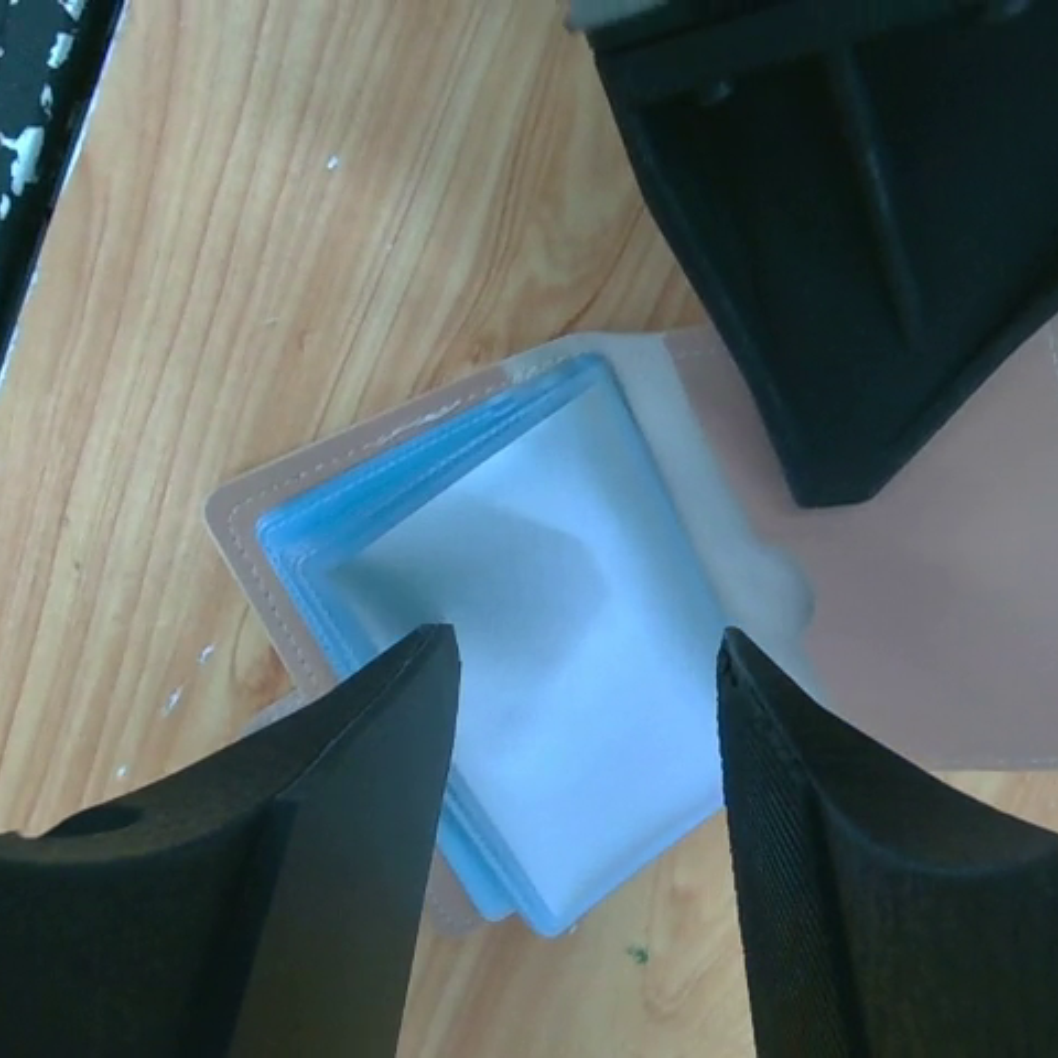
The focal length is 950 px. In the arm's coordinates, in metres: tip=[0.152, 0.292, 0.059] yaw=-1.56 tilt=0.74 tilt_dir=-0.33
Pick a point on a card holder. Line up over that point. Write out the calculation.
Card holder: at (556, 512)
Where the gripper would land: (545, 610)
Offset right in the picture ≈ 0.002 m
Offset up in the picture ≈ 0.018 m
Picture right, in the arm's axes = (cos(yaw), sin(yaw)) = (cos(-1.56), sin(-1.56)) = (0.011, -1.000)
Picture up, in the arm's axes = (-sin(yaw), cos(yaw)) = (1.000, 0.011)
Move = offset right * picture right + offset up * picture up = 0.002 * (0.011, -1.000) + 0.018 * (1.000, 0.011) = (0.018, -0.002) m
Target = tip + move = (0.152, 0.292) + (0.018, -0.002) = (0.170, 0.290) m
Distance to move = sqrt(0.018^2 + (-0.002)^2) = 0.018 m
Lined up to begin with (within 0.02 m)? 0.018 < 0.02, so yes
